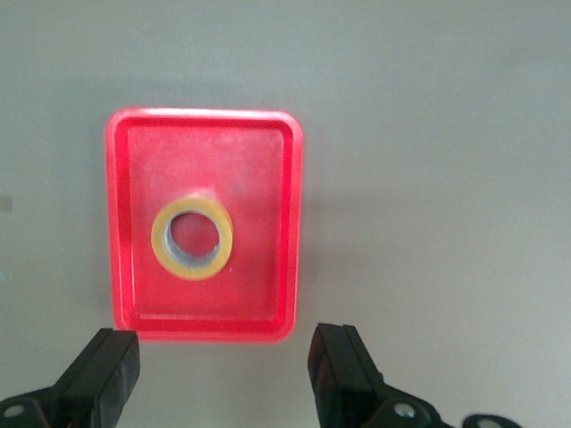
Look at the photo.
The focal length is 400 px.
true width of the tape @ 163,243 ... 0.110 m
depth reading for the red tray @ 260,165 ... 0.568 m
the tape @ 163,243 distance from viewpoint ... 0.543 m
